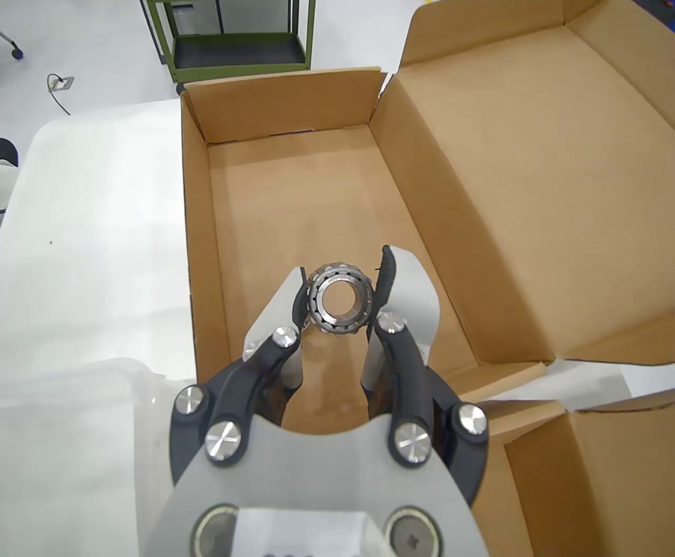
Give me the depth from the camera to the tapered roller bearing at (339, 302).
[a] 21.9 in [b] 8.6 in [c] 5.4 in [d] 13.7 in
b
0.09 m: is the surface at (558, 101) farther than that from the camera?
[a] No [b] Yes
b
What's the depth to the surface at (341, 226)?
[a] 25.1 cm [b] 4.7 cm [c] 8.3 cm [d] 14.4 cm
a
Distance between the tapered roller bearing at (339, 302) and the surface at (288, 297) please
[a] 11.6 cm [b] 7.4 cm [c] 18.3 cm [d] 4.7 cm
a
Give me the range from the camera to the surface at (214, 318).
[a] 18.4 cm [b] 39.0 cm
a
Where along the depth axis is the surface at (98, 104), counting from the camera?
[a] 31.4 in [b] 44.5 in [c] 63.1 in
b
